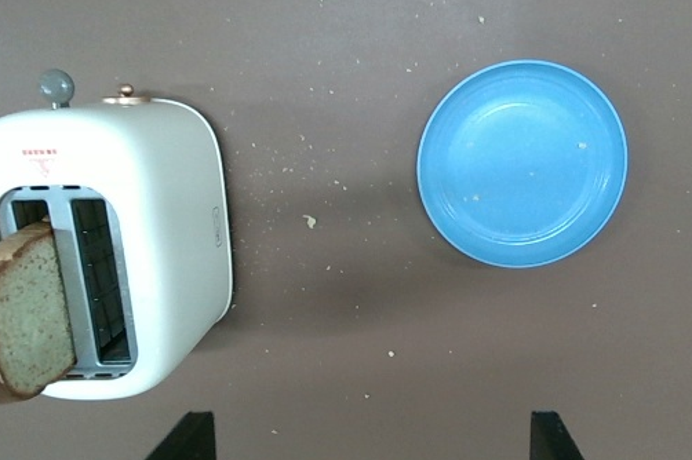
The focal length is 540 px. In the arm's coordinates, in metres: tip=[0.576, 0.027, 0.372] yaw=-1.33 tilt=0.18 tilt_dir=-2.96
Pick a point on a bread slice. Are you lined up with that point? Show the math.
Bread slice: pixel (15, 321)
Spot straight below the gripper: (401, 179)
Gap right in the picture ≈ -0.246 m
Gap up in the picture ≈ -0.047 m
Picture right, in the arm's axes = (cos(yaw), sin(yaw)) = (cos(-1.33), sin(-1.33)) = (0.238, -0.971)
Picture up, in the arm's axes = (-sin(yaw), cos(yaw)) = (0.971, 0.238)
Move = gap right × picture right + gap up × picture up = -0.246 × (0.238, -0.971) + (-0.047) × (0.971, 0.238) = (-0.104, 0.228) m
Goal = tip + move = (0.576, 0.027) + (-0.104, 0.228) = (0.472, 0.255) m
Distance to move = √((-0.104)² + 0.228²) = 0.251 m
Lined up (within 0.02 m)? 0.251 ≥ 0.02, so no
